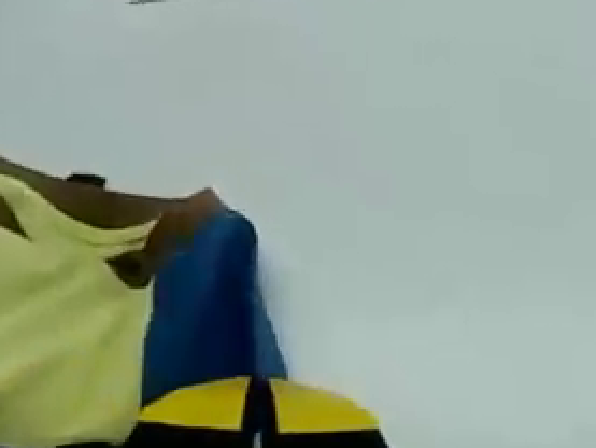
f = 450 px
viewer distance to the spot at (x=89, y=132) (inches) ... 10.5
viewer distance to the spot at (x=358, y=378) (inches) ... 6.0
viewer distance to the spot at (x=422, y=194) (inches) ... 7.9
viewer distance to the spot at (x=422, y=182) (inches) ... 8.1
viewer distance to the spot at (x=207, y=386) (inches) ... 4.0
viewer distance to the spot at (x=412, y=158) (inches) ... 8.5
